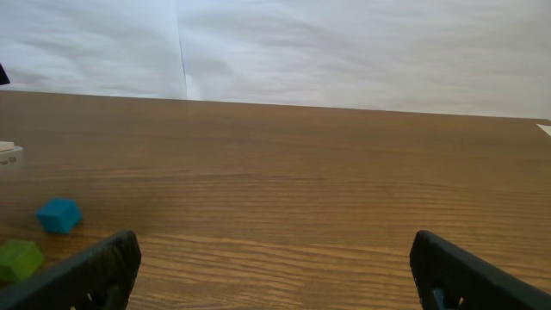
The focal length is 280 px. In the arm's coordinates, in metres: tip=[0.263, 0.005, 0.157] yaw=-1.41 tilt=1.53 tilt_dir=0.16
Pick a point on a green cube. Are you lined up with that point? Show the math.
Green cube: at (21, 257)
Spot straight below the gripper: below the image
Offset right in the image ≈ -0.228 m
Offset up in the image ≈ 0.097 m
Image right, in the arm's axes = (cos(yaw), sin(yaw)) = (cos(-1.41), sin(-1.41)) = (0.160, -0.987)
Image up, in the arm's axes = (-sin(yaw), cos(yaw)) = (0.987, 0.160)
Move = offset right * image right + offset up * image up = -0.228 * (0.160, -0.987) + 0.097 * (0.987, 0.160) = (0.059, 0.241) m
Target = tip + move = (0.263, 0.005) + (0.059, 0.241) = (0.322, 0.246) m
Distance to move = sqrt(0.059^2 + 0.241^2) = 0.248 m
Lined up (within 0.02 m)? 0.248 >= 0.02, so no
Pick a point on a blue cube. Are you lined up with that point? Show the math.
Blue cube: at (58, 215)
Spot straight below the gripper: below the image
Offset right in the image ≈ -0.234 m
Offset up in the image ≈ 0.151 m
Image right, in the arm's axes = (cos(yaw), sin(yaw)) = (cos(-1.41), sin(-1.41)) = (0.160, -0.987)
Image up, in the arm's axes = (-sin(yaw), cos(yaw)) = (0.987, 0.160)
Move = offset right * image right + offset up * image up = -0.234 * (0.160, -0.987) + 0.151 * (0.987, 0.160) = (0.112, 0.255) m
Target = tip + move = (0.263, 0.005) + (0.112, 0.255) = (0.375, 0.260) m
Distance to move = sqrt(0.112^2 + 0.255^2) = 0.279 m
Lined up (within 0.02 m)? 0.279 >= 0.02, so no
